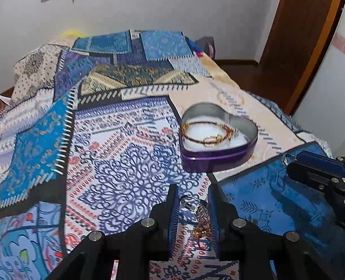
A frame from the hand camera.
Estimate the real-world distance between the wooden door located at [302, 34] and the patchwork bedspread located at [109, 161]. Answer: Approximately 201.2 cm.
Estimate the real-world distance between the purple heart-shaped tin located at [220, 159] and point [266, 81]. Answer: Approximately 202.8 cm.
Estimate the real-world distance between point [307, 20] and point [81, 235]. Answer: Approximately 210.9 cm.
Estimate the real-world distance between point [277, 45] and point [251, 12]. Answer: Approximately 49.2 cm.
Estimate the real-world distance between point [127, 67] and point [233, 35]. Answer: Approximately 173.5 cm.
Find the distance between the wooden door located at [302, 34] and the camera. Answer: Approximately 116.1 cm.
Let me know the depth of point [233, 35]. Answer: Approximately 157.3 cm.
